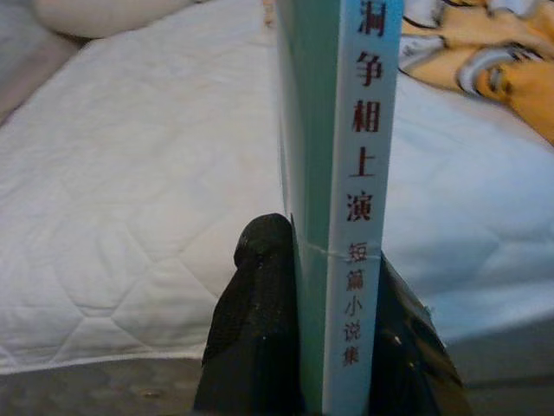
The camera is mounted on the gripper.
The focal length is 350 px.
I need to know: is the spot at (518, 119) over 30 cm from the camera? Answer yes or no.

Yes

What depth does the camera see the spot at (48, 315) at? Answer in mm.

The spot at (48, 315) sits about 433 mm away.

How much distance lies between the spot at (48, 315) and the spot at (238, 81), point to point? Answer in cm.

Estimated: 48 cm.

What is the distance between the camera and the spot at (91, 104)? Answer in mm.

The spot at (91, 104) sits about 819 mm away.

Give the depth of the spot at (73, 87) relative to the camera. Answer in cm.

Roughly 94 cm from the viewpoint.

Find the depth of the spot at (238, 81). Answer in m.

That's 0.66 m.

